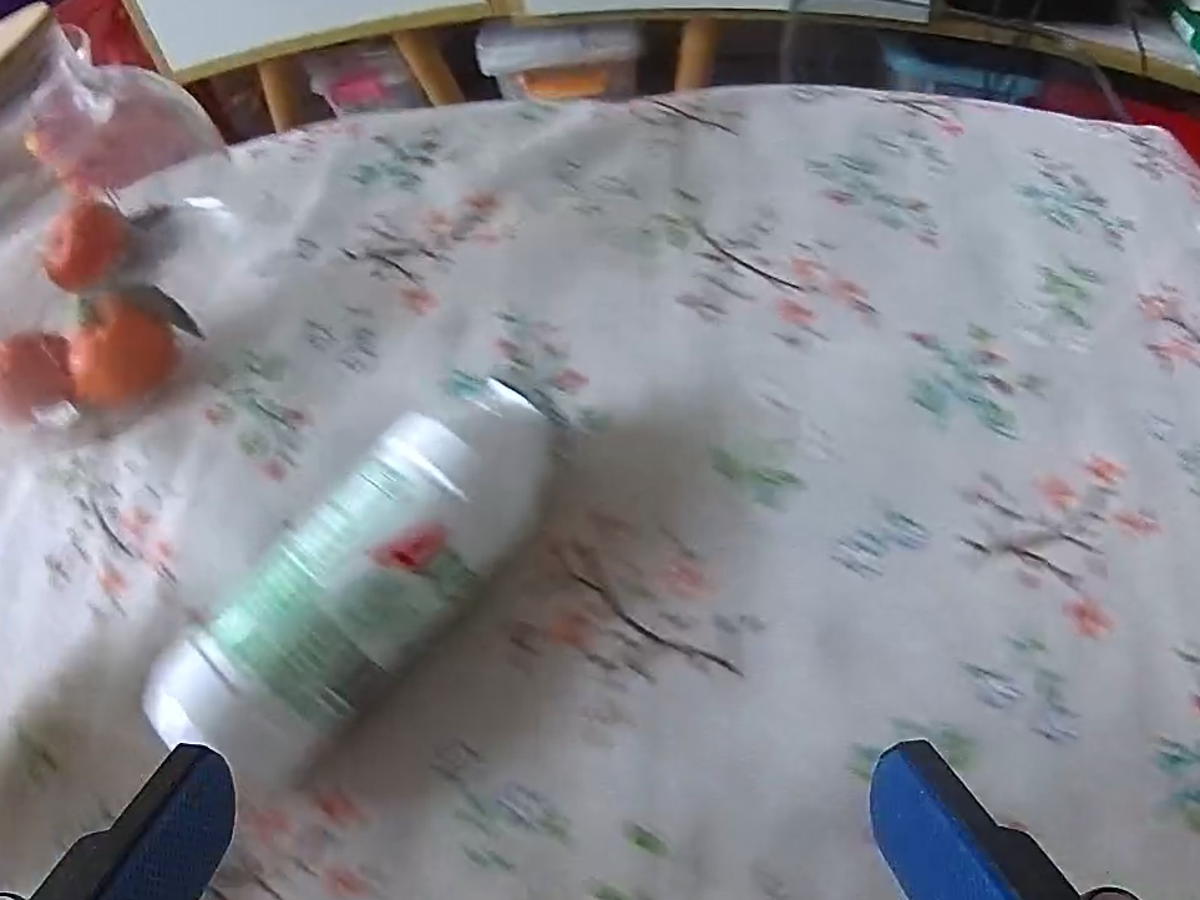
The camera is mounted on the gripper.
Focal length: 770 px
For the green label, the width is 0.04m.
In camera coordinates, the green label has a depth of 0.15m.
Based on the photo, the length of the green label is estimated at 0.05m.
